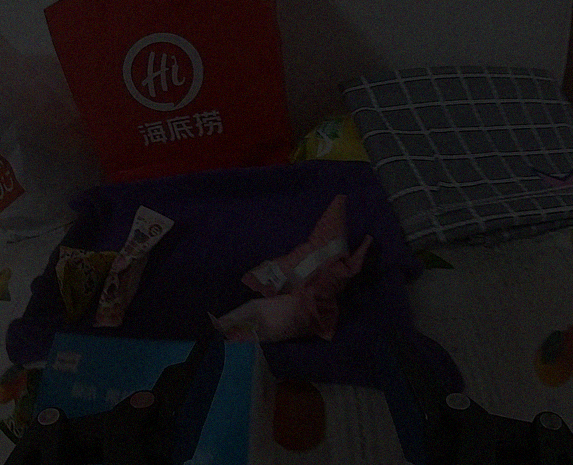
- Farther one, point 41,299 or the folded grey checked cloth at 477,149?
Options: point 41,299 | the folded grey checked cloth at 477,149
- the folded grey checked cloth at 477,149
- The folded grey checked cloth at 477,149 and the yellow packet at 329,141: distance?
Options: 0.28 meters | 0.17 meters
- 0.17 meters
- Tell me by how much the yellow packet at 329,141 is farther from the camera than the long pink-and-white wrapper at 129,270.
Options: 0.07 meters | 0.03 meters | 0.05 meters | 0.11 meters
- 0.07 meters
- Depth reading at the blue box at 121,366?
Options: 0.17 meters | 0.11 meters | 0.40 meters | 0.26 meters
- 0.17 meters
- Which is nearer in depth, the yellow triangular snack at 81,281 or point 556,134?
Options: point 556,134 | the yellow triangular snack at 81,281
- the yellow triangular snack at 81,281
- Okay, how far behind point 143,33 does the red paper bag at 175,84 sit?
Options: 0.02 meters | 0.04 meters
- 0.04 meters
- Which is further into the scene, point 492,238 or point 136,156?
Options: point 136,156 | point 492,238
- point 136,156
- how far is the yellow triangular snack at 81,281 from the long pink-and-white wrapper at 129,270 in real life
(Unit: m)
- 0.05 meters
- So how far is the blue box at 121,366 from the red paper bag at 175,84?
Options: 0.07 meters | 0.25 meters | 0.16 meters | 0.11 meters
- 0.25 meters
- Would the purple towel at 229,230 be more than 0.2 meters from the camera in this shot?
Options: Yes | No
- Yes
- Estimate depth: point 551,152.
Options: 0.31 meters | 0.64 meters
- 0.31 meters
